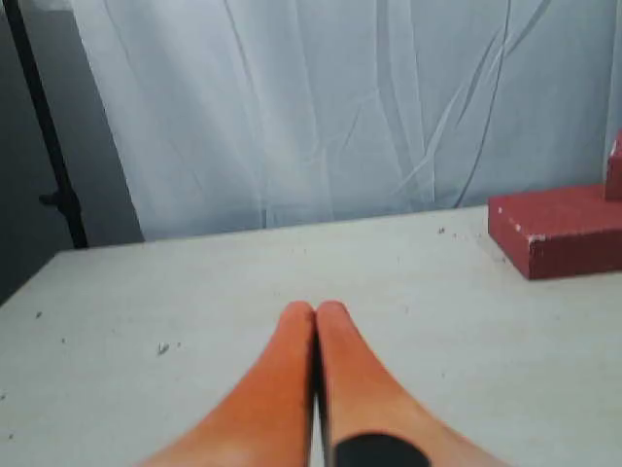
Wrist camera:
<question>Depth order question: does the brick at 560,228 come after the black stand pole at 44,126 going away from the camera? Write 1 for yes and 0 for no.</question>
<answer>0</answer>
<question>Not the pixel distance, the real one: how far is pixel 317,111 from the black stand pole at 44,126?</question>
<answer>~38.7cm</answer>
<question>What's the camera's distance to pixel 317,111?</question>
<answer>~67.2cm</answer>
